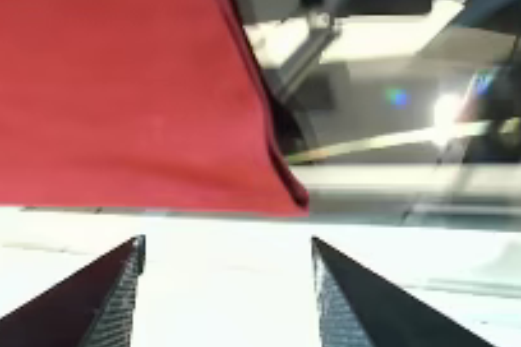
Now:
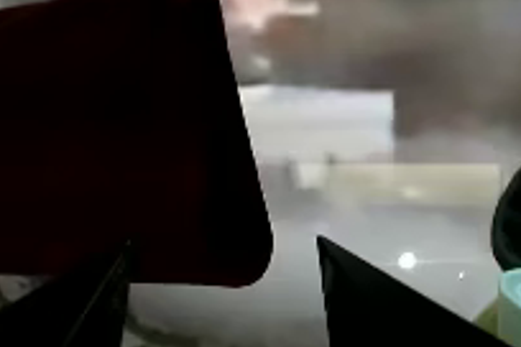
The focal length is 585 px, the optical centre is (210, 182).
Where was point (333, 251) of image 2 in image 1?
on the gripper
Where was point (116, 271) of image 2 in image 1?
on the gripper
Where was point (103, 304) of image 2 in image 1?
on the gripper
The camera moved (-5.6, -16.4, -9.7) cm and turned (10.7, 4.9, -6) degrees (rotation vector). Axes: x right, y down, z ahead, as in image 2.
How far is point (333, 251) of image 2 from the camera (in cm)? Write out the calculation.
Match in image 1: it moves with the camera, so can't triangulate
Depth by eye ≈ 15.3 cm
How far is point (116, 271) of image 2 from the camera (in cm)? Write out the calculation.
Match in image 1: it moves with the camera, so can't triangulate
Depth by eye ≈ 14.5 cm
